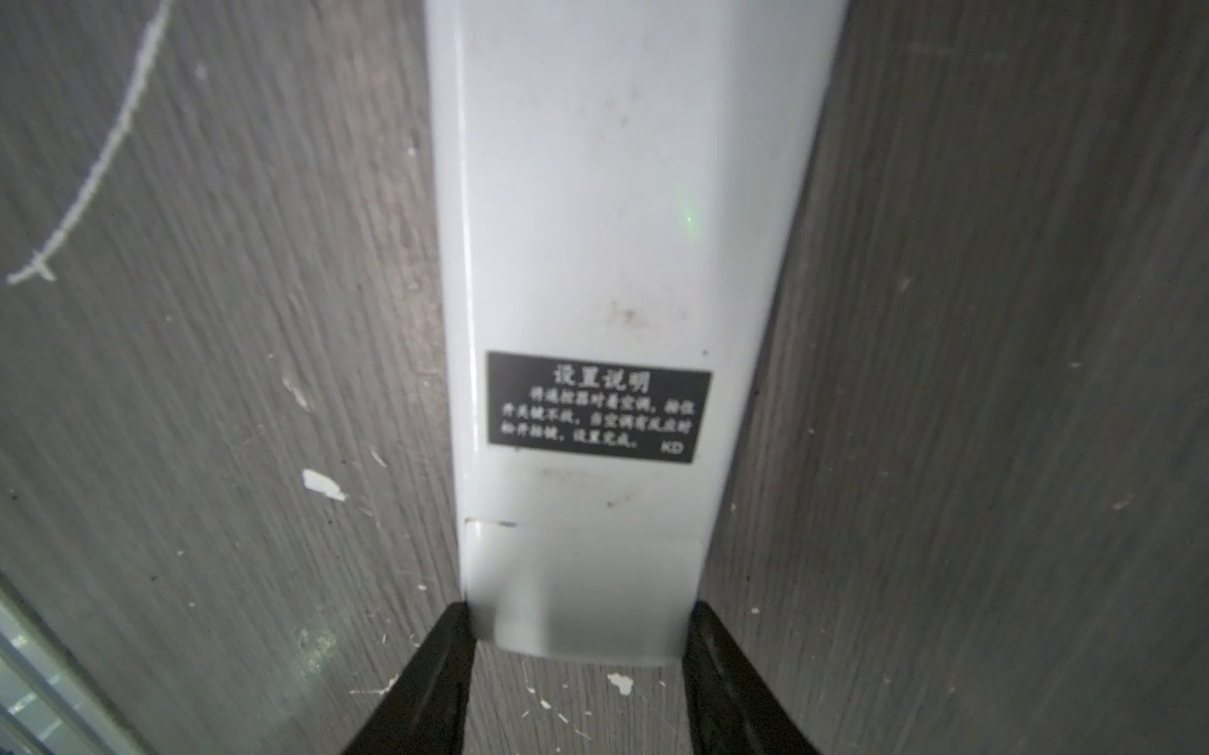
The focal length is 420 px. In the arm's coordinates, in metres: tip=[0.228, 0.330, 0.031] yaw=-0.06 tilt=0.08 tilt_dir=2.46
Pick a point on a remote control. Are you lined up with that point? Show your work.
Remote control: pixel (608, 195)
Where the gripper would land: (574, 624)
Offset right in the picture ≈ 0.005 m
Offset up in the picture ≈ 0.082 m
Picture right, in the arm's axes = (cos(yaw), sin(yaw)) = (cos(-0.06), sin(-0.06)) = (0.998, -0.060)
Picture up, in the arm's axes = (-sin(yaw), cos(yaw)) = (0.060, 0.998)
Move = offset right × picture right + offset up × picture up = 0.005 × (0.998, -0.060) + 0.082 × (0.060, 0.998) = (0.010, 0.082) m
New position = tip + move = (0.228, 0.330) + (0.010, 0.082) = (0.238, 0.412) m
Length of the move = √(0.010² + 0.082²) = 0.083 m
Lined up (within 0.02 m)? 0.083 ≥ 0.02, so no
